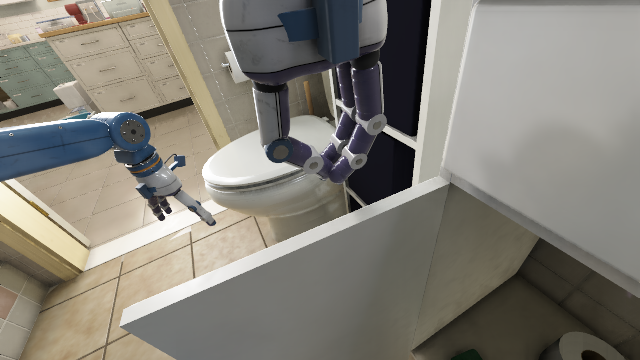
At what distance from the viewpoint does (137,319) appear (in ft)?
0.571

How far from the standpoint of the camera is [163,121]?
244.3cm

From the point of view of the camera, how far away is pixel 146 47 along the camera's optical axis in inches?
87.69

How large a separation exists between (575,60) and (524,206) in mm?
96

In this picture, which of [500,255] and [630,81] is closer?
[630,81]

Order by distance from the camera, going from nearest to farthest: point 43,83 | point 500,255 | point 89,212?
1. point 500,255
2. point 89,212
3. point 43,83

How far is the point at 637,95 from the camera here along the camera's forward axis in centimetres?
10.7

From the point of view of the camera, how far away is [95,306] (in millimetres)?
956

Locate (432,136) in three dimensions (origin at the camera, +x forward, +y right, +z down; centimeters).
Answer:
(39.3, 18.1, -7.0)

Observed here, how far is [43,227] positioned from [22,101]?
4140 millimetres

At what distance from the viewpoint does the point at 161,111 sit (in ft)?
8.541

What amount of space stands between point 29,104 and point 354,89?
544.1 cm

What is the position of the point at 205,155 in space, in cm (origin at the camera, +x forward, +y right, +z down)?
(176.1, -82.6, -17.7)

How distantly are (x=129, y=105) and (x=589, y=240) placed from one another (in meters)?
3.119

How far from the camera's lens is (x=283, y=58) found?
12.3 centimetres

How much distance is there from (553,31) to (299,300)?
267 mm

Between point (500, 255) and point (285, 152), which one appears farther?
point (500, 255)

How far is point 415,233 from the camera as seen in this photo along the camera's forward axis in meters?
0.256

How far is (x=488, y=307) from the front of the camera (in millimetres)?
635

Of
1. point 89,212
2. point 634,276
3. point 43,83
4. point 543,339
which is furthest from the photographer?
point 43,83

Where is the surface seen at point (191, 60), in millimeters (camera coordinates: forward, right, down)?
(869, -458, -426)

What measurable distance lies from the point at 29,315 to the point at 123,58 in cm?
214.9

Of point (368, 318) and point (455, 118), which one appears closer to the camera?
point (455, 118)
